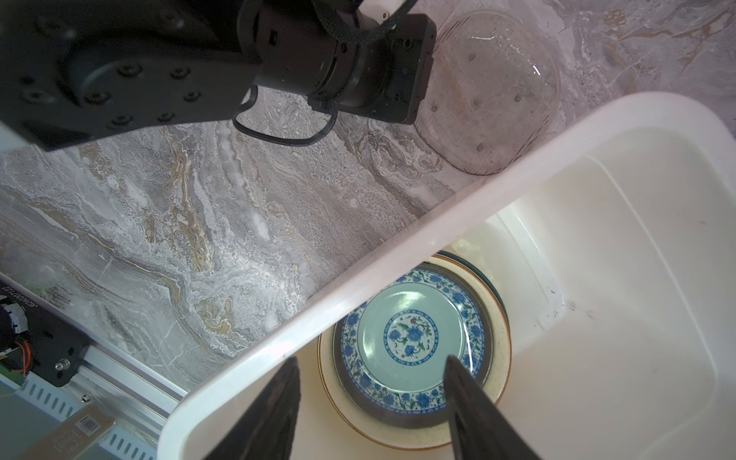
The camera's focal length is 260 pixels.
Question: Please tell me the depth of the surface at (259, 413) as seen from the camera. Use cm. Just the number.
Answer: 6.8

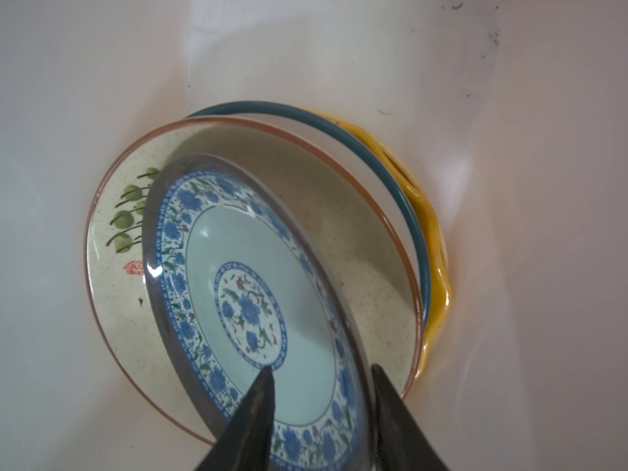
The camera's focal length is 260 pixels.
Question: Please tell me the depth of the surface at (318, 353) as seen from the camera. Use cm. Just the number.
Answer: 12.5

